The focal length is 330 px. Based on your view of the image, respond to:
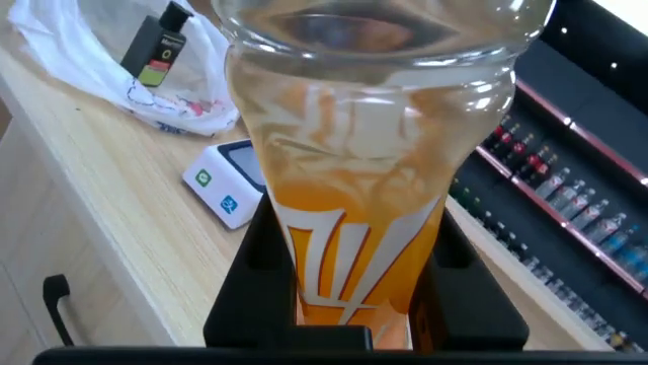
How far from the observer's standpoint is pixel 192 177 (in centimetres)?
39.5

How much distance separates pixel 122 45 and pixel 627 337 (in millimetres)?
2476

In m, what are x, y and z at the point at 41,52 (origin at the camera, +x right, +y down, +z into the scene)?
(-0.321, -0.147, 0.376)

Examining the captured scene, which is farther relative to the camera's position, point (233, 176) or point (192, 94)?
point (192, 94)

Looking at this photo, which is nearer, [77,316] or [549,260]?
[77,316]

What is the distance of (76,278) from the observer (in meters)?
0.299

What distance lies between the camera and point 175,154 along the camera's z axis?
1.433 ft

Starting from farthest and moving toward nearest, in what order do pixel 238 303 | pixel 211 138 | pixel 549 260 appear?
pixel 549 260, pixel 211 138, pixel 238 303

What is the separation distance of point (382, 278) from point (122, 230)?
290mm

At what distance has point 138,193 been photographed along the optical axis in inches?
13.45

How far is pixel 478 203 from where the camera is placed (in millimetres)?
1967

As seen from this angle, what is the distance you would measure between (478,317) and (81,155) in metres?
0.385

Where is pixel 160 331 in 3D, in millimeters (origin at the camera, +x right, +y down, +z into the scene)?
(-125, 115, 253)

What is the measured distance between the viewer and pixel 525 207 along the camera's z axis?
1.918 m

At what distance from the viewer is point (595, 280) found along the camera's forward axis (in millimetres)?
1792

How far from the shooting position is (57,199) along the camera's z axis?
1.002ft

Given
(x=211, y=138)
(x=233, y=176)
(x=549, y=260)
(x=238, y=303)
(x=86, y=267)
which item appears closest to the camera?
(x=238, y=303)

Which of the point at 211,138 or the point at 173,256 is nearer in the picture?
the point at 173,256

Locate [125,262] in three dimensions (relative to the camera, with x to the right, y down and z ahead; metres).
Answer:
(-0.164, 0.067, 0.273)

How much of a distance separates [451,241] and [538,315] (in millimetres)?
613

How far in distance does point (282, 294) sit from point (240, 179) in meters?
0.326

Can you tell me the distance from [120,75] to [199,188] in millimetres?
199

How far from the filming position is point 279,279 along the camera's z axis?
77mm
